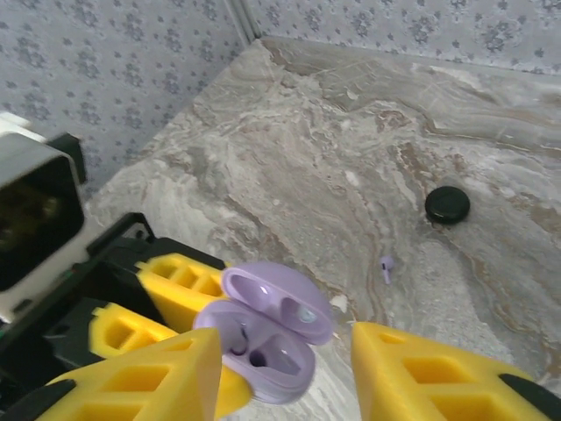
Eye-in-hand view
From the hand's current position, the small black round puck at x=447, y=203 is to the right.
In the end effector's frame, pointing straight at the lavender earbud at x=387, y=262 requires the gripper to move down.
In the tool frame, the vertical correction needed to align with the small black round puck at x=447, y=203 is 9 cm down.
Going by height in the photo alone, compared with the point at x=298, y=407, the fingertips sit higher.
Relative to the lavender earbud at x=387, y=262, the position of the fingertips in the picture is lower.
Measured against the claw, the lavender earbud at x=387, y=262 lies right.
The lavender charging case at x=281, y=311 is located 4 cm from the end effector's fingertips.
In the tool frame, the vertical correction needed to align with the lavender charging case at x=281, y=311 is 2 cm down.
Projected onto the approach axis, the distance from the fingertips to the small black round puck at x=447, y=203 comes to 29 cm.
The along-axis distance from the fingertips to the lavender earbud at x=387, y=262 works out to 25 cm.
